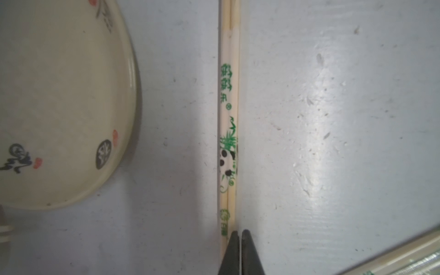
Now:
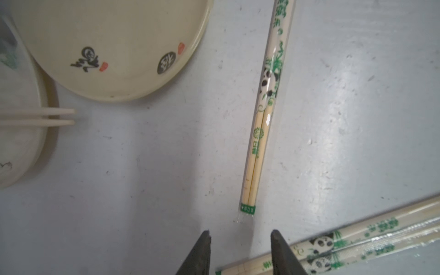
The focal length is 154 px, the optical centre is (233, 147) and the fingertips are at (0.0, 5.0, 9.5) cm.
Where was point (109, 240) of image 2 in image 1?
out of view
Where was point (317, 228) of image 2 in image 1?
out of view
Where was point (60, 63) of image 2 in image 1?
out of view
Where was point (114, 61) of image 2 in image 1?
[47, 156]
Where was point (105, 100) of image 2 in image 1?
[43, 209]
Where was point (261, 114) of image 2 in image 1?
[224, 195]
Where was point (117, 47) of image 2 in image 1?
[48, 139]
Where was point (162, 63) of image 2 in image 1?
[99, 153]
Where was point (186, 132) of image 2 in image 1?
[144, 214]
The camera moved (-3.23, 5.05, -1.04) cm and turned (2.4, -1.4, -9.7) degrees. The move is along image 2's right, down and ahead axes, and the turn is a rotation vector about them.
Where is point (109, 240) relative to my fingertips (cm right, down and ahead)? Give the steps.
Match in image 1: out of view, so can't triangulate
Depth by eye ≈ 14.6 cm
Right of the camera ≈ -11.8 cm
Down from the camera ≈ 8.2 cm
Offset = (right, down, depth) - fingertips = (-11.8, 8.2, 14.6) - (0.0, 5.0, 9.5) = (-11.8, 3.2, 5.1) cm
Is that point where the fingertips would close? no
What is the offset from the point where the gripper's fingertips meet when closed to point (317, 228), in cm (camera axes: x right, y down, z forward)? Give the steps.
Match in image 1: out of view, so can't triangulate
Depth by eye ≈ 11.8 cm
Right of the camera ≈ 6.4 cm
Down from the camera ≈ 5.7 cm
Offset = (right, down, depth) - fingertips = (6.4, 5.7, 11.8) - (0.0, 5.0, 9.5) = (6.4, 0.7, 2.3) cm
Is that point where the fingertips would close? no
